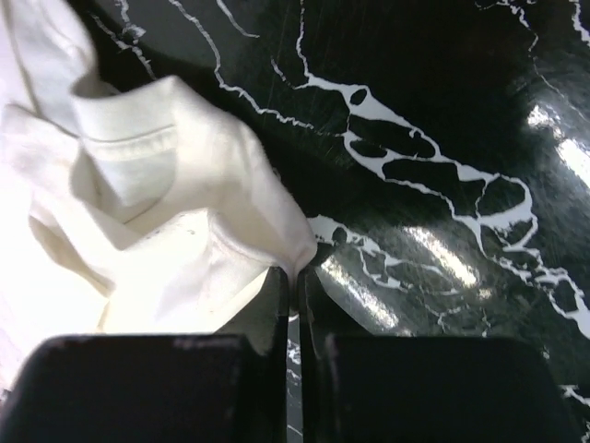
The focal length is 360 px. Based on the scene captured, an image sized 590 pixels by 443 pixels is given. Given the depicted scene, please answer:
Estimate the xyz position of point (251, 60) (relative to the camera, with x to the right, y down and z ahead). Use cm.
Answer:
(-1.9, -6.5, 14.2)

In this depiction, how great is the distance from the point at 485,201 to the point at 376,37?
6.9 cm

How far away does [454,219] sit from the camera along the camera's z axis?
138mm

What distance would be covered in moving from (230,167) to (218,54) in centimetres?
4.6

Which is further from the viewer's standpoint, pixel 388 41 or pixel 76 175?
pixel 76 175

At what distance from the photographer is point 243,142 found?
0.15 meters

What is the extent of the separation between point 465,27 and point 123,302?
0.20 m

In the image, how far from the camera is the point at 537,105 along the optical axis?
0.11 metres

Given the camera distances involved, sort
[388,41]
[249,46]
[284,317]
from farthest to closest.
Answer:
[249,46]
[388,41]
[284,317]

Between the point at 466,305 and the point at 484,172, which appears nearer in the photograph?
the point at 484,172

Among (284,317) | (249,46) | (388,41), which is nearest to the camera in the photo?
(284,317)

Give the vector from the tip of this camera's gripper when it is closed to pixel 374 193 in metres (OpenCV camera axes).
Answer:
(0.033, -0.032, -0.002)

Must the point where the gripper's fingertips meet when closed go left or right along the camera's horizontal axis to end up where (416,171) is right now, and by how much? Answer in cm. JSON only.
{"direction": "right", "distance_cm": 4.6}

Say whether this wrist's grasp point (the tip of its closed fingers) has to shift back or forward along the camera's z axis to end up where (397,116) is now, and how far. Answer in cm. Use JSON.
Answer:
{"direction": "back", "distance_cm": 2.1}

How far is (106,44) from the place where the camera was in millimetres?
170

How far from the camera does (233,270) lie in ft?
0.52

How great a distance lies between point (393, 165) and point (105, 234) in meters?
0.14

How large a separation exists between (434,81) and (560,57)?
34 mm

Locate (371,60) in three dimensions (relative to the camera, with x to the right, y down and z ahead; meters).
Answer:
(0.025, -0.057, 0.123)

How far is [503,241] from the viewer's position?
13.4 centimetres

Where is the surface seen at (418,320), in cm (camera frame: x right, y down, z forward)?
(5.6, 4.5, 16.9)

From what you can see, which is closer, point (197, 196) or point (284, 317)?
point (284, 317)

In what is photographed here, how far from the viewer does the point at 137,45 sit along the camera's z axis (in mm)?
162

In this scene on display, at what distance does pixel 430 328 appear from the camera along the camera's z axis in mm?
168

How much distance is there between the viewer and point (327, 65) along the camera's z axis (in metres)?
0.13

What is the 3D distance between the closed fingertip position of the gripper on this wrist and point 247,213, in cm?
3.3

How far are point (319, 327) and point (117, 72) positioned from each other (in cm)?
16.4
